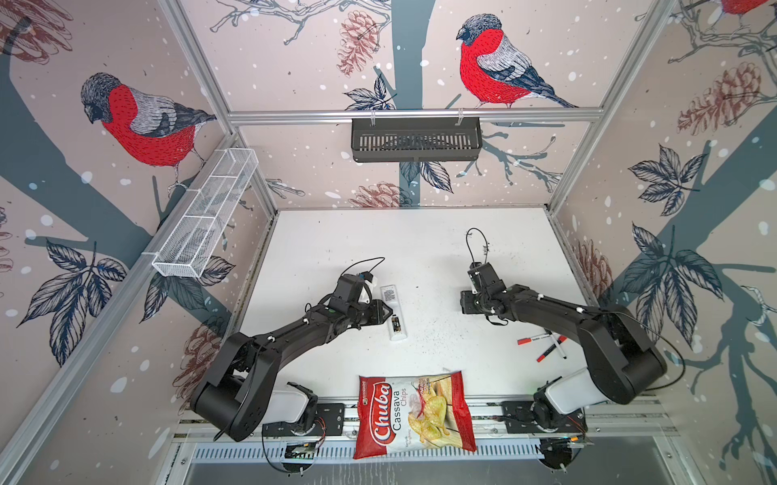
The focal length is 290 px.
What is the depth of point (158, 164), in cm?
72.0
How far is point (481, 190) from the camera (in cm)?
122.6
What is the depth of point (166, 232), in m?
0.694
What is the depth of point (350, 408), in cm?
77.8
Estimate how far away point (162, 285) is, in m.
0.721
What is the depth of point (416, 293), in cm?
99.3
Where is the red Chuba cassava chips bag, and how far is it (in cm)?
(398, 415), 71.1 cm
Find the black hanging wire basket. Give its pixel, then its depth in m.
(420, 139), 1.093 m
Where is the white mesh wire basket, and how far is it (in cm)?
(183, 253), 71.9 cm
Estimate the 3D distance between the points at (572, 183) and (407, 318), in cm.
83.5
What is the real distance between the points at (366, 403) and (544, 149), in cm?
102.9
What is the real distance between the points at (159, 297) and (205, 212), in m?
0.240
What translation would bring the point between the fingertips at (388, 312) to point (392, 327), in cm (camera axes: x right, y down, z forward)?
1.2, 4.7, 0.3
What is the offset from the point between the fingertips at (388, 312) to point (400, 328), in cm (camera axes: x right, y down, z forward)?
3.7, 5.0, 0.4
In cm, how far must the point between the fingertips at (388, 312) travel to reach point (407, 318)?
7.9
